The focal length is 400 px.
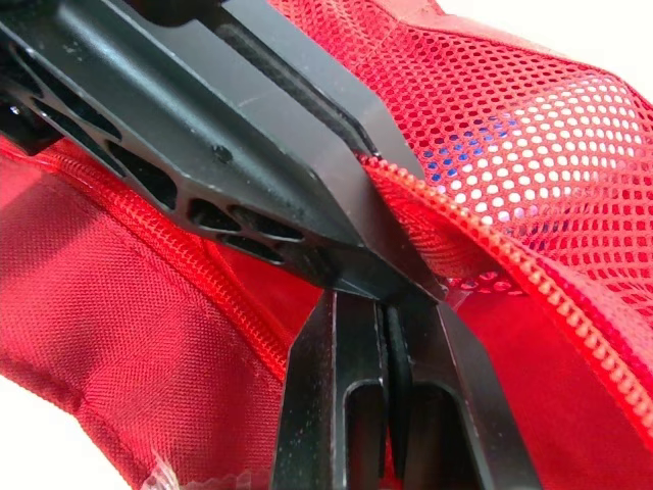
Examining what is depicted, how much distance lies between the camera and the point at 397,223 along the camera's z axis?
0.213 feet

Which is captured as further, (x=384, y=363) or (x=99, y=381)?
(x=99, y=381)

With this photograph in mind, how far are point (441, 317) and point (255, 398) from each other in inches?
2.15

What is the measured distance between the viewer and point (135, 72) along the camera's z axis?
0.202 feet

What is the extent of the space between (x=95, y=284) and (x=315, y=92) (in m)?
0.073

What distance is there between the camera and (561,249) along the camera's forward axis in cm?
8.8

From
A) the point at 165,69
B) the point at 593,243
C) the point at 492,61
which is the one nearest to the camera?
the point at 165,69

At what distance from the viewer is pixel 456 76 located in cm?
11.0

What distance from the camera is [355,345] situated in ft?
0.205

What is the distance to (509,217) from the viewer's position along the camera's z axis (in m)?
0.085

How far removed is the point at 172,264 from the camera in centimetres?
10.1

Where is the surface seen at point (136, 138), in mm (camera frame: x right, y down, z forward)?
(-30, -17, 62)

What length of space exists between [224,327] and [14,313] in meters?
0.048

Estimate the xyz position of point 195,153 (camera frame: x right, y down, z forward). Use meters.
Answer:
(-0.021, -0.015, 0.063)

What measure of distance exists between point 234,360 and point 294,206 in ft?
0.178

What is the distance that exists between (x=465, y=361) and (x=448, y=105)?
70 millimetres

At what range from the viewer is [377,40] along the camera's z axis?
0.403 feet

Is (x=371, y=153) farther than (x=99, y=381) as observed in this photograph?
No

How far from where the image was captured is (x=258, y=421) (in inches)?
3.80

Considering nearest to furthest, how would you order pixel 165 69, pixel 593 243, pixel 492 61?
1. pixel 165 69
2. pixel 593 243
3. pixel 492 61

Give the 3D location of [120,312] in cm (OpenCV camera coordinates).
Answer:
(-5.1, 1.6, 9.7)

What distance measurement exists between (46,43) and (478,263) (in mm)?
76

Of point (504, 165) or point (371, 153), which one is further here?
point (504, 165)
